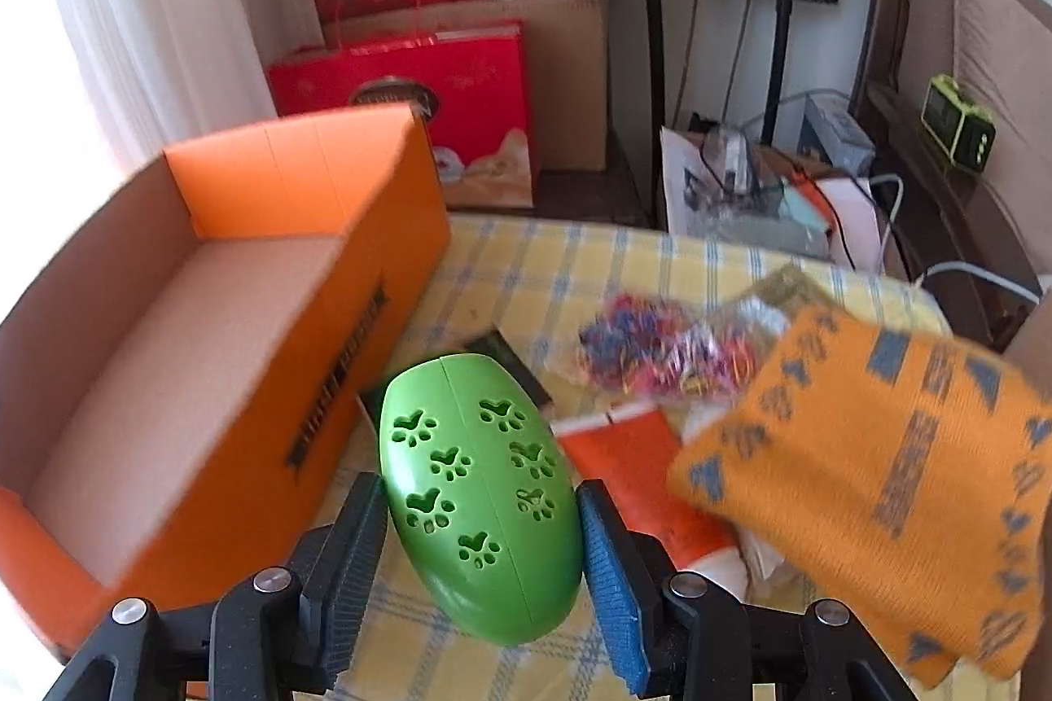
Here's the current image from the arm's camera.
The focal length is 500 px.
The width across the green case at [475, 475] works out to 0.039 m.
